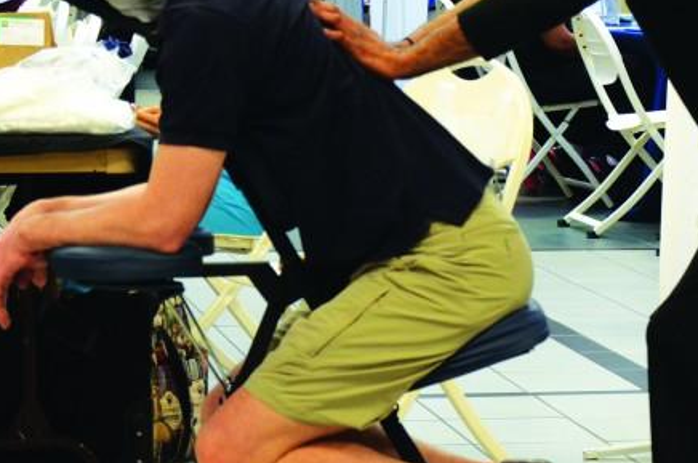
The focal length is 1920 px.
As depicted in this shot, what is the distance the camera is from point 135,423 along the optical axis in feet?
12.7

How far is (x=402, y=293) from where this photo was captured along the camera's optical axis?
2.81m

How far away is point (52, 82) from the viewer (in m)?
3.81

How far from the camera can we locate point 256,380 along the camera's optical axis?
2.83 m

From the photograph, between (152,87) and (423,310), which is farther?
(152,87)

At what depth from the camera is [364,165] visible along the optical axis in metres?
2.79

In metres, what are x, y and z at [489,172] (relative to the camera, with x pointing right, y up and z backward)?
(0.22, 0.09, -3.04)

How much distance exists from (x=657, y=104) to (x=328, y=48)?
5736 millimetres

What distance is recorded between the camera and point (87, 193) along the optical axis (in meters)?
3.91

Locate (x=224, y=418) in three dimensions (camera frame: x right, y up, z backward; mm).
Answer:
(-183, -276, -2836)

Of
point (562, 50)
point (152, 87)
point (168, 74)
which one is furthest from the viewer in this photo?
point (152, 87)

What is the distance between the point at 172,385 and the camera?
4235mm

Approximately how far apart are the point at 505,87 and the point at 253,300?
2.50 m

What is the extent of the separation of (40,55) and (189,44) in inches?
60.6

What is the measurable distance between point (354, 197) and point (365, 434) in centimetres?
45

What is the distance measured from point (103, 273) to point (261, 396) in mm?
312

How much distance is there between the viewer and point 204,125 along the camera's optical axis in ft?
8.87

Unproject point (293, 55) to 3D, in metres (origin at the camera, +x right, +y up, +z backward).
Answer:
(-0.08, 0.25, -2.75)

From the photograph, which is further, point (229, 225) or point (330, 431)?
point (229, 225)

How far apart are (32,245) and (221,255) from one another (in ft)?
5.89

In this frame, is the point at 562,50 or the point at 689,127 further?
the point at 562,50

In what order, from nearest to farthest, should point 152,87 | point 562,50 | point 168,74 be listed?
point 168,74
point 562,50
point 152,87

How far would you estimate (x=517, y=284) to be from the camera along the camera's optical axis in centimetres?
288
